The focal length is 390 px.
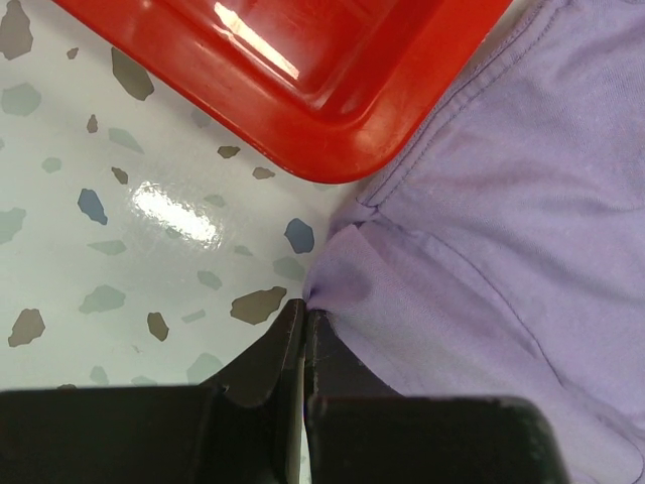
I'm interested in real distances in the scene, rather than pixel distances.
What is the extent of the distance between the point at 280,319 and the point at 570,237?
0.441 feet

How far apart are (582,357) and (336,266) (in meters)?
0.129

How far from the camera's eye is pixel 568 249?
173mm

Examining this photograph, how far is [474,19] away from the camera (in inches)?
3.33

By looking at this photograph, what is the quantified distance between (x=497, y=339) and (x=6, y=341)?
0.708ft

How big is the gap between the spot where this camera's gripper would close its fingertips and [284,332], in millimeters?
40

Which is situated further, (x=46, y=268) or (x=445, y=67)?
(x=46, y=268)

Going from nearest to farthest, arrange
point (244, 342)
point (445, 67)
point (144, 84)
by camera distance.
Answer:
point (445, 67)
point (144, 84)
point (244, 342)

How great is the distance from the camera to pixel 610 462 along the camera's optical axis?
7.59 inches

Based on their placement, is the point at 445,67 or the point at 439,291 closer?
the point at 445,67

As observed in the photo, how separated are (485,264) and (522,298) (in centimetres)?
2.5

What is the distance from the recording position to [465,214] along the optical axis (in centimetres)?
16.5

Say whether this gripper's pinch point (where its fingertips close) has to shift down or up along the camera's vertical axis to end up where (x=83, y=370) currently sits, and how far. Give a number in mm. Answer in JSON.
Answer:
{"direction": "down", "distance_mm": 32}

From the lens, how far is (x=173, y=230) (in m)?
0.165

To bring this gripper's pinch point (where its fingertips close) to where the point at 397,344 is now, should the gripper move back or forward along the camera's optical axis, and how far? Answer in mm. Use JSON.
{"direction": "forward", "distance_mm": 19}

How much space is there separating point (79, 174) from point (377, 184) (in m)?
0.121

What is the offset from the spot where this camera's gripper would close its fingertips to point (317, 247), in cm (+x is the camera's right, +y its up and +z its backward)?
(0.3, 2.3, -2.4)

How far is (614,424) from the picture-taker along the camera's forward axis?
0.194 meters

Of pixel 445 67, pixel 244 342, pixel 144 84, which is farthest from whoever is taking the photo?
pixel 244 342

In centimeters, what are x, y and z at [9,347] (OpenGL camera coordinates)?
(-14.0, -4.5, -17.0)

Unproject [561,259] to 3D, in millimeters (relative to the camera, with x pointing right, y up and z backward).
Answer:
(104, -6, -174)

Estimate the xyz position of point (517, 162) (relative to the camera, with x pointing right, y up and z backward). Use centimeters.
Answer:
(7.9, 3.5, -16.4)

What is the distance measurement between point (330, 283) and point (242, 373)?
0.267ft

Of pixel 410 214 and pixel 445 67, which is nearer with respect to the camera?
pixel 445 67

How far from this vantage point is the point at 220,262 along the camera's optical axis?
0.558 ft

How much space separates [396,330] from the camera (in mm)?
163

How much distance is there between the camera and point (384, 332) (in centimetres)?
16.4
